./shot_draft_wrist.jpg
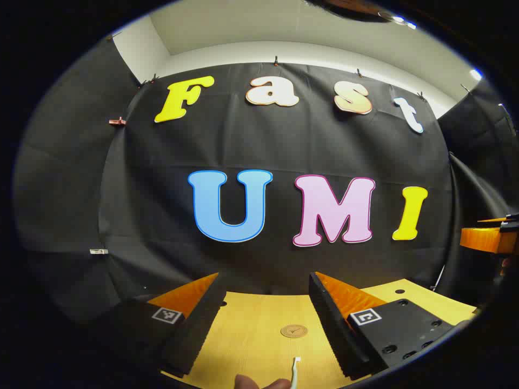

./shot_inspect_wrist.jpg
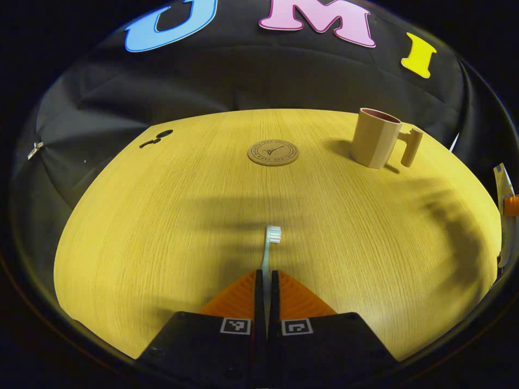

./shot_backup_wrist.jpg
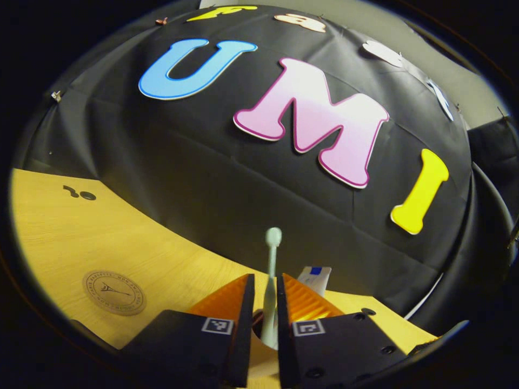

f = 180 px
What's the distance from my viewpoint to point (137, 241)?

The distance from the camera to point (137, 241) is 0.284 meters.

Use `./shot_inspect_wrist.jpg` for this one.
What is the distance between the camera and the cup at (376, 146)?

Seen from the camera, the cup at (376, 146) lies at a depth of 0.222 meters.

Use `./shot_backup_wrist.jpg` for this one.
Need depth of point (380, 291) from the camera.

The camera's distance to point (380, 291) comes out to 0.430 meters.

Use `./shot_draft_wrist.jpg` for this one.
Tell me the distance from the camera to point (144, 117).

Along the camera's viewing axis, point (144, 117) is 0.699 meters out.

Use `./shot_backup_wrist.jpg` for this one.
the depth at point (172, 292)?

The distance from the camera to point (172, 292) is 0.202 meters.

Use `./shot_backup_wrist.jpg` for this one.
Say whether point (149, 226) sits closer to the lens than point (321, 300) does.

No

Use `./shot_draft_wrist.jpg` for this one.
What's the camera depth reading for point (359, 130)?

Point (359, 130) appears at a camera distance of 0.640 meters.

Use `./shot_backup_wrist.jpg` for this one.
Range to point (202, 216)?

The depth at point (202, 216) is 0.395 meters.

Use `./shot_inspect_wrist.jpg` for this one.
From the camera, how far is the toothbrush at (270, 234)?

Along the camera's viewing axis, the toothbrush at (270, 234) is 0.176 meters out.

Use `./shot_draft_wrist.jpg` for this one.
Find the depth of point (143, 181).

By my estimate, point (143, 181) is 0.679 meters from the camera.

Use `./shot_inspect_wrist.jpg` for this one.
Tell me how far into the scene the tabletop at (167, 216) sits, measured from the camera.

The estimated depth of the tabletop at (167, 216) from the camera is 0.210 meters.

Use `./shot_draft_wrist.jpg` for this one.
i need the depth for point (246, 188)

The camera sees point (246, 188) at a depth of 0.663 meters.

